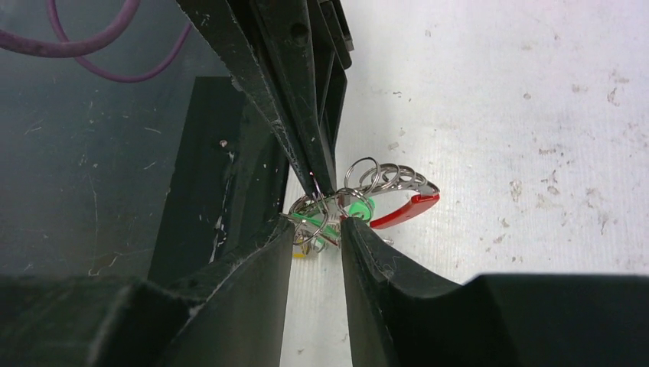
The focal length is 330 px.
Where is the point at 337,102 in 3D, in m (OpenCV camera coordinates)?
(0.009, -0.047, 0.195)

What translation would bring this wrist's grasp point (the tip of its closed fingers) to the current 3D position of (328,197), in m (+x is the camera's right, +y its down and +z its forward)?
(0.006, -0.011, 0.024)

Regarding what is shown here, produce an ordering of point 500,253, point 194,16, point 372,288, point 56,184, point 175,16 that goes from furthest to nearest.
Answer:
point 175,16 > point 56,184 > point 500,253 > point 194,16 > point 372,288

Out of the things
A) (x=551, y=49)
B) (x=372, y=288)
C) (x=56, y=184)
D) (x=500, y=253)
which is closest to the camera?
(x=372, y=288)

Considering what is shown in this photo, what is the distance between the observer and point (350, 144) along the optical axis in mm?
355

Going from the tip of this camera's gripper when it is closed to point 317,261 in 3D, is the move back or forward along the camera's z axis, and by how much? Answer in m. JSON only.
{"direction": "forward", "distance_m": 0.179}

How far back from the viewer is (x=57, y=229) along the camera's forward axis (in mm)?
390

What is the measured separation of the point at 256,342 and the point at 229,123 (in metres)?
0.343

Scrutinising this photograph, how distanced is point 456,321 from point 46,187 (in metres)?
0.518

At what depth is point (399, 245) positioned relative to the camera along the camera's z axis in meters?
0.319

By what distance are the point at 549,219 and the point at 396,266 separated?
287mm

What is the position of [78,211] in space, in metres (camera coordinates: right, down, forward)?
(-0.290, 0.034, 0.391)

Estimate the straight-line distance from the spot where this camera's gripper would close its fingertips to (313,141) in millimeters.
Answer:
41

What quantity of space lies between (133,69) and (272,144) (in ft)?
0.767

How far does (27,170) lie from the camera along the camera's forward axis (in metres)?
0.422

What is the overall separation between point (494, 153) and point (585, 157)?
82mm

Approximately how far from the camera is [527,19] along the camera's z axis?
36.0cm

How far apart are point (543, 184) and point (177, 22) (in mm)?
480

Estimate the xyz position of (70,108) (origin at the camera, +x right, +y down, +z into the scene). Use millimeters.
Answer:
(-335, -99, 438)

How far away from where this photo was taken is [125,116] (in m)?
0.418

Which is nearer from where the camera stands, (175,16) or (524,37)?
(524,37)

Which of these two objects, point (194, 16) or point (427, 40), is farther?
point (427, 40)

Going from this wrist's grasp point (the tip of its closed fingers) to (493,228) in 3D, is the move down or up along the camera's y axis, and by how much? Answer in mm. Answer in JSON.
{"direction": "down", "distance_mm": 24}

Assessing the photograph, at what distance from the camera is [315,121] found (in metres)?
0.160

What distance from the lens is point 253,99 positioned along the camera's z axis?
0.159 metres

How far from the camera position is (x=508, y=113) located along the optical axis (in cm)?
33.6

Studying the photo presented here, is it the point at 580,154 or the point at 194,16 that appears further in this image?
the point at 580,154
